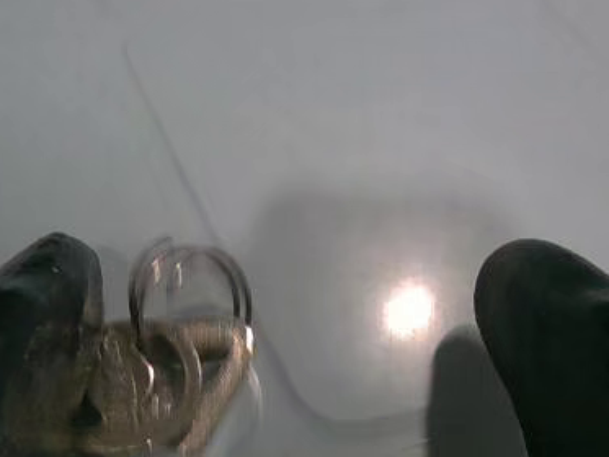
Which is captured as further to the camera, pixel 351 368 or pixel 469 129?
pixel 469 129

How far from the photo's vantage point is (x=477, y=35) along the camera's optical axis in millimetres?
175

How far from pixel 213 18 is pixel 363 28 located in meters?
0.038

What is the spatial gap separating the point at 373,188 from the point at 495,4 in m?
0.082

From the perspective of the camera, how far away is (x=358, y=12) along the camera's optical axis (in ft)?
0.573

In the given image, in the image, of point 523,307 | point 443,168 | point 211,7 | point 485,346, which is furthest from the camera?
point 211,7

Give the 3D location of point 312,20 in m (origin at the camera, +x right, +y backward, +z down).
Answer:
(0.002, -0.170, -0.053)

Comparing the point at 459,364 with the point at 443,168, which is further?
the point at 443,168

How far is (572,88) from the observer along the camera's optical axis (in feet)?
0.543

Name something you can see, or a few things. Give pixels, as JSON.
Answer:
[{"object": "ring", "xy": [245, 288]}]

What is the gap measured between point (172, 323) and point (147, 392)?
12 mm

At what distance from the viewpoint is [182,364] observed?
10.3cm

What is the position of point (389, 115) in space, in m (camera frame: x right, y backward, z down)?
(0.018, -0.150, -0.025)

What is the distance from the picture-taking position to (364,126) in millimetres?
146

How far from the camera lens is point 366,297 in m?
0.117

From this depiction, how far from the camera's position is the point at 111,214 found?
4.77 inches

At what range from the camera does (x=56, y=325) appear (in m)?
0.080

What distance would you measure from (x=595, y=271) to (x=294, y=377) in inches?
1.78
